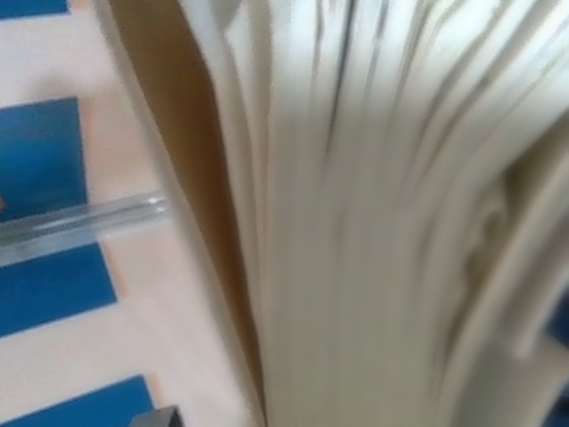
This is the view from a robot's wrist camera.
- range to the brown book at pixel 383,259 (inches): 2.1
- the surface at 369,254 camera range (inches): 2.1
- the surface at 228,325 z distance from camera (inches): 2.2
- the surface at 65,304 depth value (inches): 35.1
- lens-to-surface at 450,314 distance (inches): 2.1
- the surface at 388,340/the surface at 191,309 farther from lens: surface at 191,309
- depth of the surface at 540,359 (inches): 2.3
